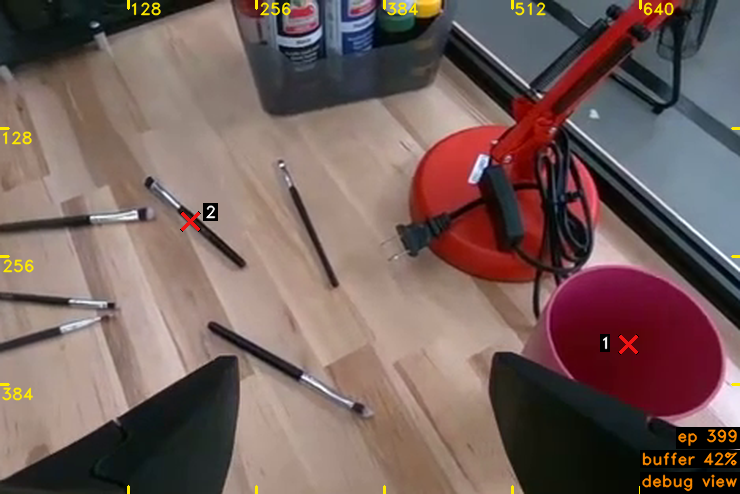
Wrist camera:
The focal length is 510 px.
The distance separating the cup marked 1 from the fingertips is 222 mm.
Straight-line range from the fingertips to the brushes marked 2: 350 mm.
